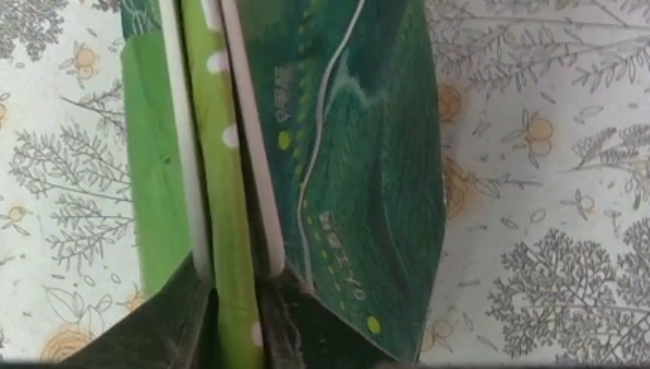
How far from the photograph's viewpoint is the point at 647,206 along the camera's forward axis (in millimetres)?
289

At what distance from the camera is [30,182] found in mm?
335

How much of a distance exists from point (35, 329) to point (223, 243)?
10.90 inches

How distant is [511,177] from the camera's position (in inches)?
11.69

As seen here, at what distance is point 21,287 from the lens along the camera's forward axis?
1.098 feet

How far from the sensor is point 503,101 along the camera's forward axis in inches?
11.75

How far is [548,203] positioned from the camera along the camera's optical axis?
0.966ft

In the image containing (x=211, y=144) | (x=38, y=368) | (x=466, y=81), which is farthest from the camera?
(x=466, y=81)

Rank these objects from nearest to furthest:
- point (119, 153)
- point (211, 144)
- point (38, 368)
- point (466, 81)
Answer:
point (38, 368) → point (211, 144) → point (466, 81) → point (119, 153)

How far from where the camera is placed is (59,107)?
0.333 metres

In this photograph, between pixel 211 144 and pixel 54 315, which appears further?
pixel 54 315

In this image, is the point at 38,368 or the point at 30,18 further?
the point at 30,18

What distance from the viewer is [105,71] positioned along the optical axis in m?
0.329

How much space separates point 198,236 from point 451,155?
0.685 ft

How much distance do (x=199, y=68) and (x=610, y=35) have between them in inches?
9.29

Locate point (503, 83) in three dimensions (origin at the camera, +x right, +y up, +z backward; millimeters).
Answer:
(78, 45, -299)

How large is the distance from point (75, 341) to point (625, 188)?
0.892 ft

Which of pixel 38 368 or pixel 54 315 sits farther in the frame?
pixel 54 315

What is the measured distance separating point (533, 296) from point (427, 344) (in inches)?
1.99

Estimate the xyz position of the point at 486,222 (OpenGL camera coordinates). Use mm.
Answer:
(70, -17, -299)

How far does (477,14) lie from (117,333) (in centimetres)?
25.4

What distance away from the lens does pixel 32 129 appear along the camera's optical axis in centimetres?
33.5

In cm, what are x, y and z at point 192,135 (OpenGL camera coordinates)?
(-2.3, 0.8, -10.8)
